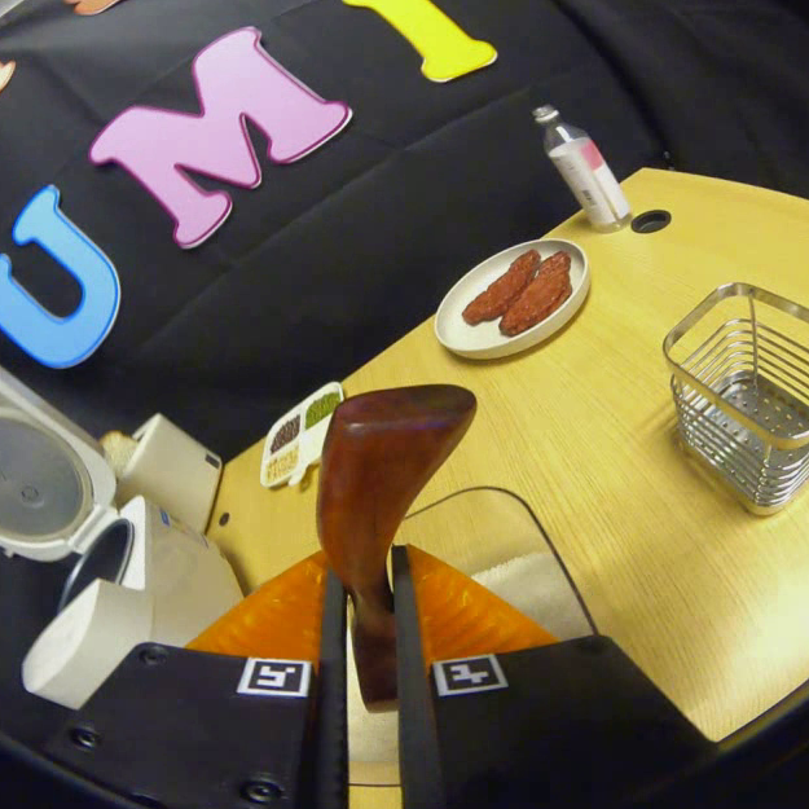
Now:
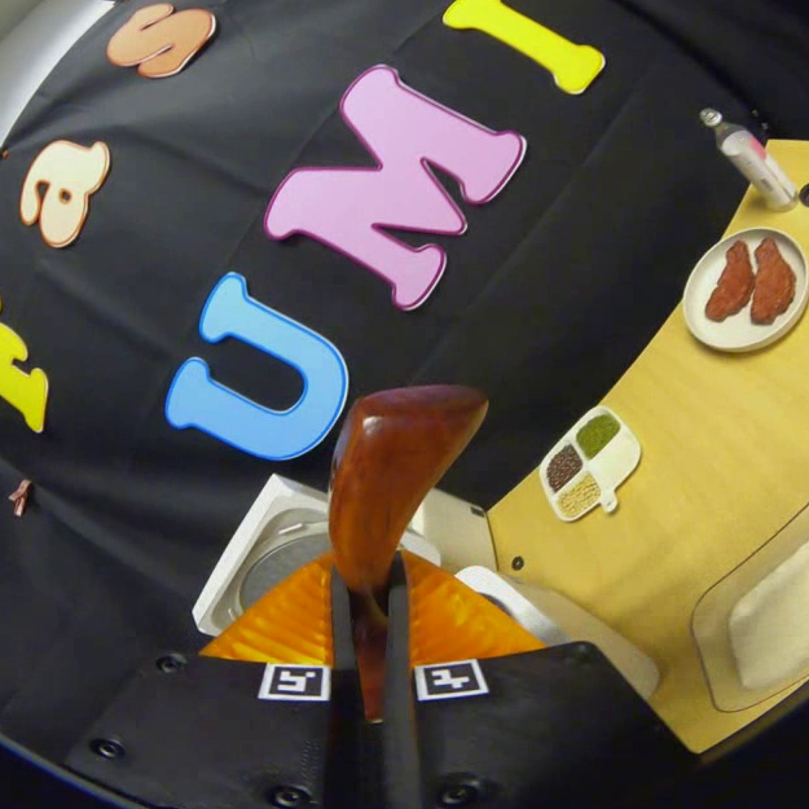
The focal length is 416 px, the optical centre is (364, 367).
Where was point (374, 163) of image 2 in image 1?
[198, 111]
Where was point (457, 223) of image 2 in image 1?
[253, 177]
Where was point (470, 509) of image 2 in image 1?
[206, 456]
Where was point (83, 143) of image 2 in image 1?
[2, 60]
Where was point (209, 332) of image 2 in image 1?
[19, 234]
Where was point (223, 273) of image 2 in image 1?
[45, 185]
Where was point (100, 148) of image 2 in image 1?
[10, 66]
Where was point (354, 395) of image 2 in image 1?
[123, 318]
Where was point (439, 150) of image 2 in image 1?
[262, 109]
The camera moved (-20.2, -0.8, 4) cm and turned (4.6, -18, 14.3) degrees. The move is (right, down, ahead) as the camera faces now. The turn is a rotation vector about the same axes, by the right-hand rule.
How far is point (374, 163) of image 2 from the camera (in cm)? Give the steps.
Match in image 1: (198, 111)
Lens distortion: too large to triangulate
Estimated depth ≈ 55.7 cm
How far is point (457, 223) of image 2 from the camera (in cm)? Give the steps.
Match in image 1: (253, 177)
Lens distortion: too large to triangulate
Estimated depth ≈ 58.5 cm
